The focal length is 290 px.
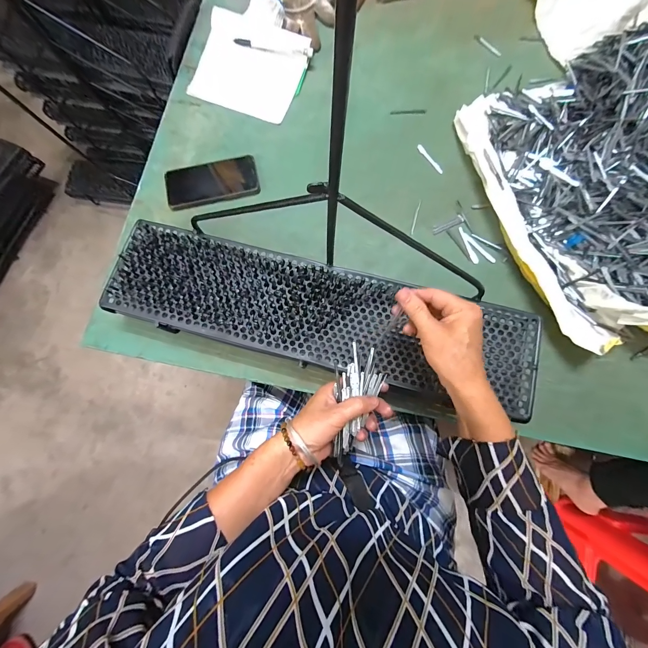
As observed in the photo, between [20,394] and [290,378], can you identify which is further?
[20,394]

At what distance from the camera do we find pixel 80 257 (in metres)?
1.184

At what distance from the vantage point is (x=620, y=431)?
41.4cm

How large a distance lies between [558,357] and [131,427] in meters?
1.253

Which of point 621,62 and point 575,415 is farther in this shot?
point 621,62

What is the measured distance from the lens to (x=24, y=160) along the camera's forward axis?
3.428 feet

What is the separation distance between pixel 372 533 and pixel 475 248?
44.6 centimetres

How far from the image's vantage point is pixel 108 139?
1143 millimetres

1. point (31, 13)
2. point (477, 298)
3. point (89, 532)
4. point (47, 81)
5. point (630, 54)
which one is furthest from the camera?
point (89, 532)

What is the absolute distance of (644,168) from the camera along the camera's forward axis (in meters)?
0.454

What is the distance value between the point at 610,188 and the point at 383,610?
0.642 meters

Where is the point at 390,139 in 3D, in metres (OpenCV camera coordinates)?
(0.124, -0.342, 0.536)

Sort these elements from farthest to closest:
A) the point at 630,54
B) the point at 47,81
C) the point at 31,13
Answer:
the point at 47,81 → the point at 31,13 → the point at 630,54

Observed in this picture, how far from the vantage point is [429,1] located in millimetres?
604

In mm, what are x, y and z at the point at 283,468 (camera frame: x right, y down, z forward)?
(-45, 159, 318)

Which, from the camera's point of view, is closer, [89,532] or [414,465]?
[414,465]

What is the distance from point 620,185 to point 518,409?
0.399 m

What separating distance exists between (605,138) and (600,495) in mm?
899

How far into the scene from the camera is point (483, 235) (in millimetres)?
497

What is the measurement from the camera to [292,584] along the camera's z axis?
0.215m

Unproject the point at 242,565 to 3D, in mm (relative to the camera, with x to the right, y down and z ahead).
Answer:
(-65, 191, 230)

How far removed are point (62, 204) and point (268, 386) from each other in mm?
1355

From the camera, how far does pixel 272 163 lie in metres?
0.545
